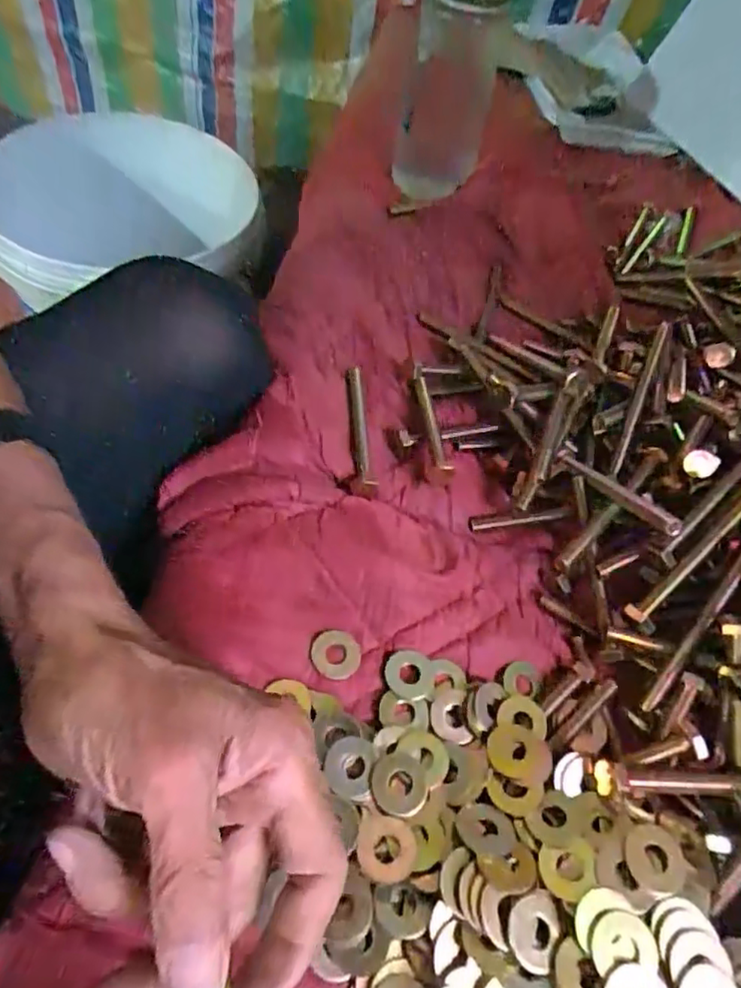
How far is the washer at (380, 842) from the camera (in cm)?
24.8
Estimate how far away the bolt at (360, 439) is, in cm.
36.7
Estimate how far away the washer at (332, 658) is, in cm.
29.5
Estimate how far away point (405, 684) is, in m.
0.293
